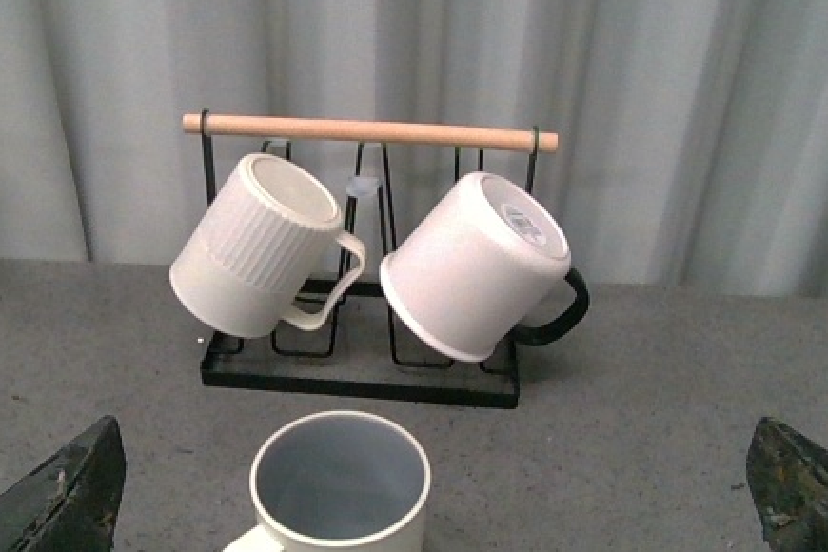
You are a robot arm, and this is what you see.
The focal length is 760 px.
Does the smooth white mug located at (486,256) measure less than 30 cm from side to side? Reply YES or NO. YES
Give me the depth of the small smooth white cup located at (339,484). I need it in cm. 40.2
